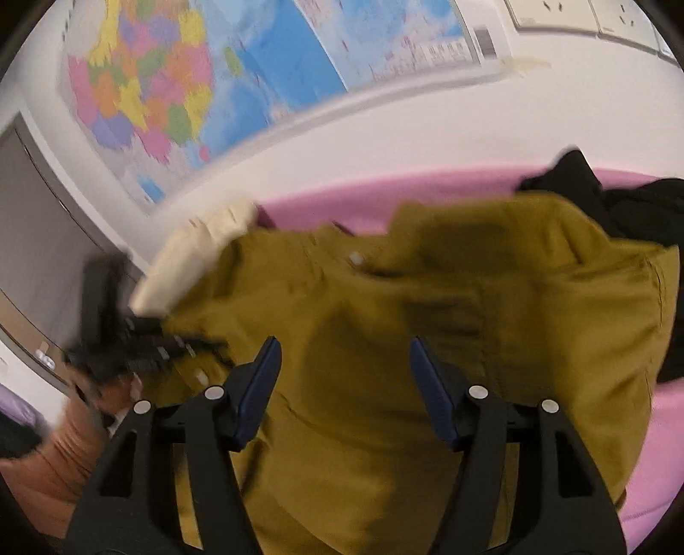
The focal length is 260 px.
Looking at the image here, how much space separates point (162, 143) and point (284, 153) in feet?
0.92

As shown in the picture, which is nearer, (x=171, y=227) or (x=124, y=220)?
(x=171, y=227)

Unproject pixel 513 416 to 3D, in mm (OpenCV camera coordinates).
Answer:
(52, 43, 61)

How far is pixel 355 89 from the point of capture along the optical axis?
0.20 meters

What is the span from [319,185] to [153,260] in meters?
1.20

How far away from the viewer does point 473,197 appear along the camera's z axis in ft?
0.79

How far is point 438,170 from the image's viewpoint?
24.3 centimetres

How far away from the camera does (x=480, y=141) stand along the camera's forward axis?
0.20 m

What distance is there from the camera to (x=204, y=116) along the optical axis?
0.919 feet

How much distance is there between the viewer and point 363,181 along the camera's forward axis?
11.62 inches

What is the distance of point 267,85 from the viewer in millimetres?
221

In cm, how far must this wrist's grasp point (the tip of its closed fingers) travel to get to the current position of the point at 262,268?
20.6

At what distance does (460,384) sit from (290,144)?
303mm

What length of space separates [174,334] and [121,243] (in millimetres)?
1400

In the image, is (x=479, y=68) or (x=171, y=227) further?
(x=171, y=227)

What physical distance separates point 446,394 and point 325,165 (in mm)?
285

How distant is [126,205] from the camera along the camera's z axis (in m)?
0.68

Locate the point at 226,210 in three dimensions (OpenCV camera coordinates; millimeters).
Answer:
(-208, -118, 425)

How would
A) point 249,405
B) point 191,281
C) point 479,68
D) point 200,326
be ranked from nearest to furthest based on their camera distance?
point 249,405, point 479,68, point 200,326, point 191,281

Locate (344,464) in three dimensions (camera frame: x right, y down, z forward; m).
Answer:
(0.000, 0.120, 0.138)

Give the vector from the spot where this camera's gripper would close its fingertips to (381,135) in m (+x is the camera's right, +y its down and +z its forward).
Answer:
(0.036, -0.177, 0.106)

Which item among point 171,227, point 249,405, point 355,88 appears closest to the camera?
point 249,405

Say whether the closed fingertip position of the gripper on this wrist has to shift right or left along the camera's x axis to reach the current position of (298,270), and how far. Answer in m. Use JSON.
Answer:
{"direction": "left", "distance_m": 0.050}

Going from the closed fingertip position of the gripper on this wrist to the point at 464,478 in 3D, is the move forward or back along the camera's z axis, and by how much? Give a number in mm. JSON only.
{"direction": "back", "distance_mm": 88}

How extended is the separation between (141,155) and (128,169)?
15.1cm

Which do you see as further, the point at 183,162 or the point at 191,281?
the point at 183,162

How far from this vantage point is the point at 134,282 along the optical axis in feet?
3.87
